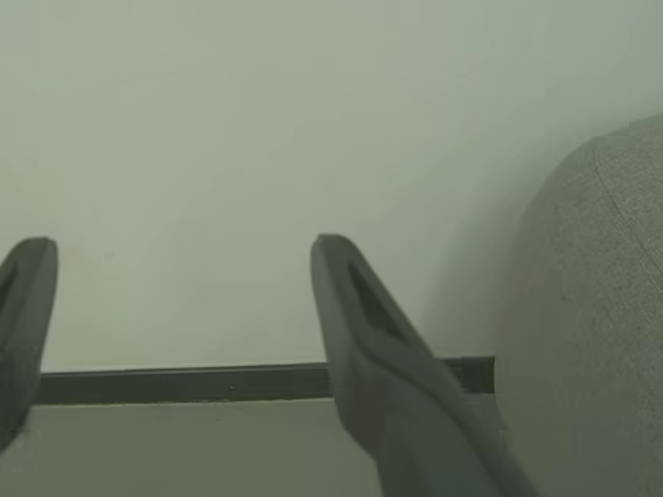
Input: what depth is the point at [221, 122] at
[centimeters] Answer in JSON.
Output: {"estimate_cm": 50.6}
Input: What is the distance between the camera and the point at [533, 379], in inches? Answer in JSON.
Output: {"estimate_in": 17.5}
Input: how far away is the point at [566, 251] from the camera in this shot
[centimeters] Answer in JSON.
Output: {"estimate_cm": 40.7}
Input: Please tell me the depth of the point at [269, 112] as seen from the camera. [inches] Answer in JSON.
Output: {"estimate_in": 19.7}
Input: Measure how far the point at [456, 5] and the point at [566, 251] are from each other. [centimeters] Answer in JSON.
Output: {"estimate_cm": 18.2}
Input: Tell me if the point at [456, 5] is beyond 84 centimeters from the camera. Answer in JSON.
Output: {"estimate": false}
